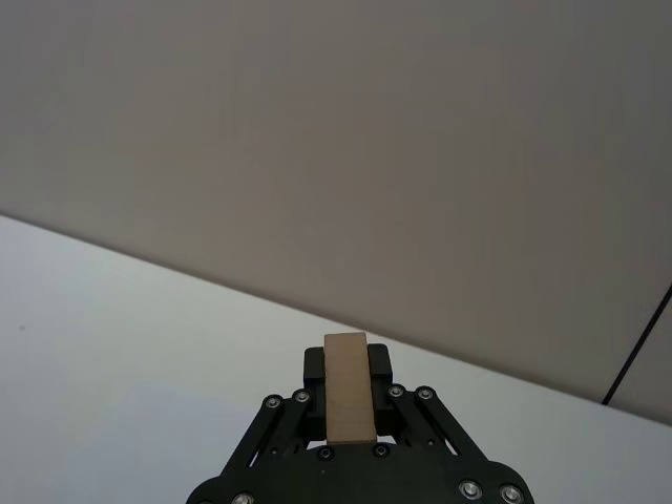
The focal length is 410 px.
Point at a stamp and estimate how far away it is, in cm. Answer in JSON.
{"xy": [349, 400], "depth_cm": 14.5}
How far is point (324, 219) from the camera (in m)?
0.417
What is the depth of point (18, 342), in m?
0.346
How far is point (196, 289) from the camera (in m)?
0.441
